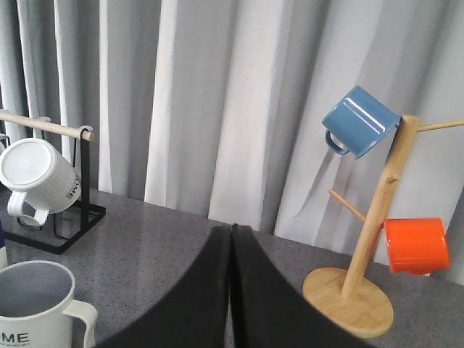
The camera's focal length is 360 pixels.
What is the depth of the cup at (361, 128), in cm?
43.2
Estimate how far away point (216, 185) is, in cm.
68.5
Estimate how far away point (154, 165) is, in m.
0.685
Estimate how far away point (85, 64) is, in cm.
68.5
